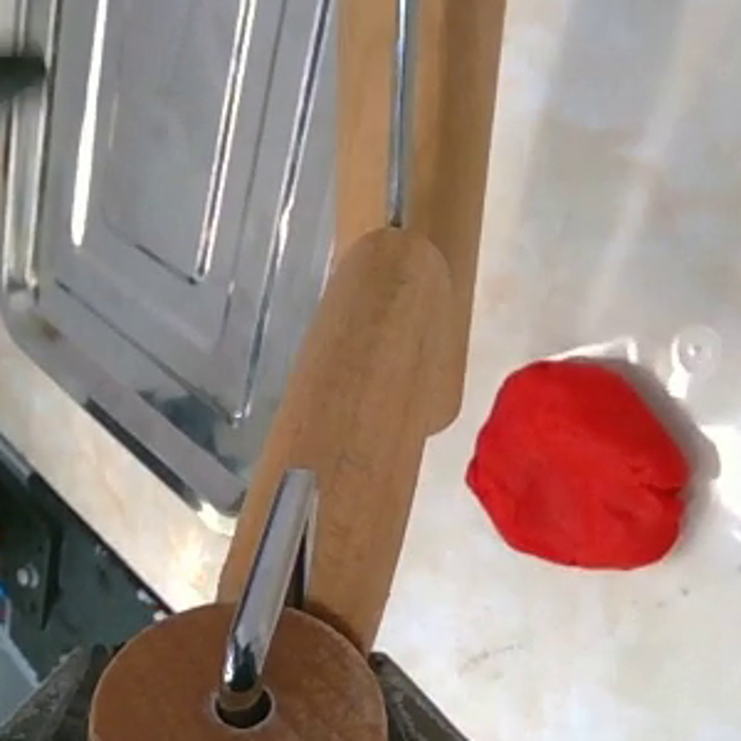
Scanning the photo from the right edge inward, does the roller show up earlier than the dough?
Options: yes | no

no

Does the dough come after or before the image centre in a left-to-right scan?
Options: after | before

after

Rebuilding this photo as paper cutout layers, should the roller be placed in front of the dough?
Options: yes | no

yes

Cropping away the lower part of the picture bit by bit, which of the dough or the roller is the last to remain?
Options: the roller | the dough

the roller

